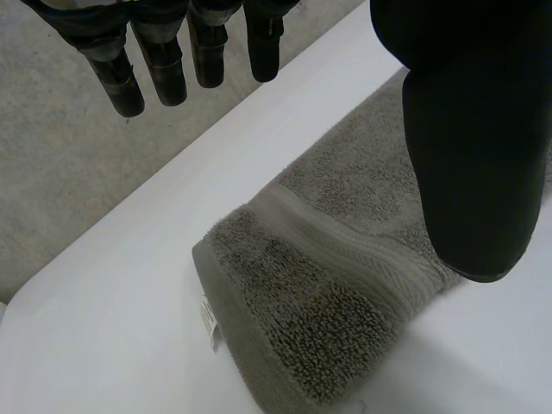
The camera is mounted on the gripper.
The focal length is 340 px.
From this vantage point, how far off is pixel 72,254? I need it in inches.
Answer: 21.9 inches, roughly.
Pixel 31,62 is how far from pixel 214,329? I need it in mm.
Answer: It's about 514 millimeters.
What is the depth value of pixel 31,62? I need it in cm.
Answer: Somewhere near 50.5 centimeters.
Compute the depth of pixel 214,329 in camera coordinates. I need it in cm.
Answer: Pixel 214,329 sits about 25.2 centimeters away.
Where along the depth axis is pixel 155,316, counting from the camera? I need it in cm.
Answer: Maybe 30.7 centimeters.
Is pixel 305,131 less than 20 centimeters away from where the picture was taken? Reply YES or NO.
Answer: NO.
